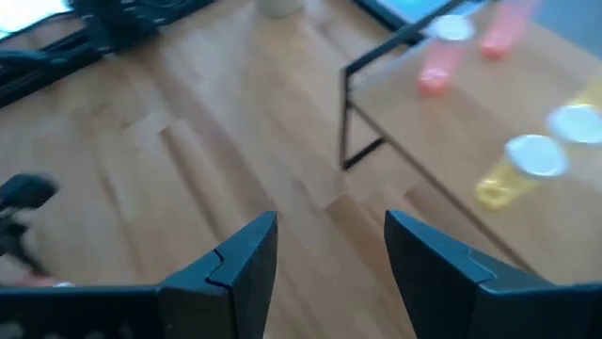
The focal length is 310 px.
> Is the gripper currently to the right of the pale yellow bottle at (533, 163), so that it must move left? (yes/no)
no
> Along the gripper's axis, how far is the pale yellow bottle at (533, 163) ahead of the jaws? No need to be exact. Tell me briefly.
Roughly 64 mm ahead of the tips.
